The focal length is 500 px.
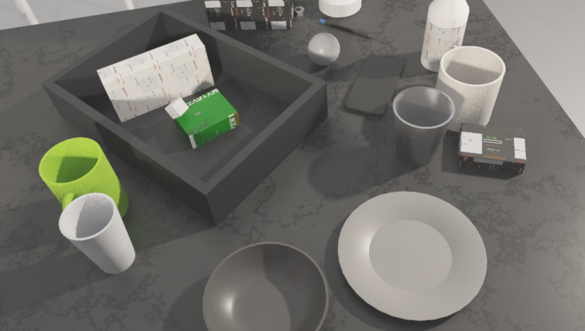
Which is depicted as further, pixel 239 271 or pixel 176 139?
pixel 176 139

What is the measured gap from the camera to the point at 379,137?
2.540 ft

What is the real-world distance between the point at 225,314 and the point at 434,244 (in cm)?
27.9

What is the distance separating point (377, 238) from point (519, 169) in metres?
0.233

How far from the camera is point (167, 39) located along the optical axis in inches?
37.53

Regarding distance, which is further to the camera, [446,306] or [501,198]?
[501,198]

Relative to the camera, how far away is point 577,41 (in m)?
1.862

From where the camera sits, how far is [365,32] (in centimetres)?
94.7

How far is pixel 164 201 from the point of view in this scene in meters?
0.726

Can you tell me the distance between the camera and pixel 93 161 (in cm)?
70.4

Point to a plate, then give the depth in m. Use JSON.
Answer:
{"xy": [412, 256], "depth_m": 0.636}

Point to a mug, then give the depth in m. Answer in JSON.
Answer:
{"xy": [472, 72], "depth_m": 0.782}

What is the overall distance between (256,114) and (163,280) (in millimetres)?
312

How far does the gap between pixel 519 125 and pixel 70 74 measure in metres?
0.724

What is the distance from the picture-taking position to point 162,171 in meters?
0.686

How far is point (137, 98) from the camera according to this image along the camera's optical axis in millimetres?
816

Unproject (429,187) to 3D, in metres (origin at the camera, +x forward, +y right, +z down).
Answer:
(0.707, 0.195, 0.031)

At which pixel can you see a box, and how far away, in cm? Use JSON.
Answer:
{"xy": [207, 118], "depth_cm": 78.3}

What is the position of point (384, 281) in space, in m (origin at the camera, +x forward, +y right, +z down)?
(0.617, 0.114, 0.144)

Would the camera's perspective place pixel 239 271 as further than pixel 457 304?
Yes
